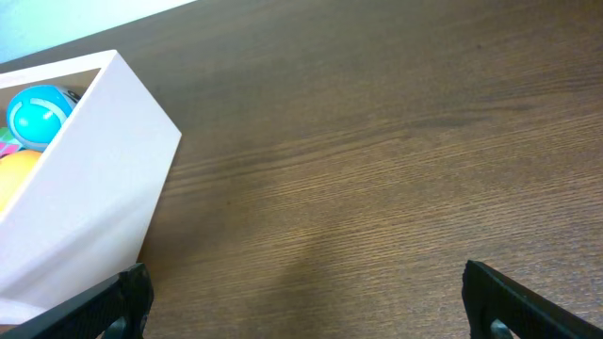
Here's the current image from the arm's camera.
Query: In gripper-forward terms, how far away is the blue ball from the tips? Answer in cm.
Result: ~17.1 centimeters.
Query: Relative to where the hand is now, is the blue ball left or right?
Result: Left.
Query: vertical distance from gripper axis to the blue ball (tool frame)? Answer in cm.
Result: Up by 1.4 centimeters.
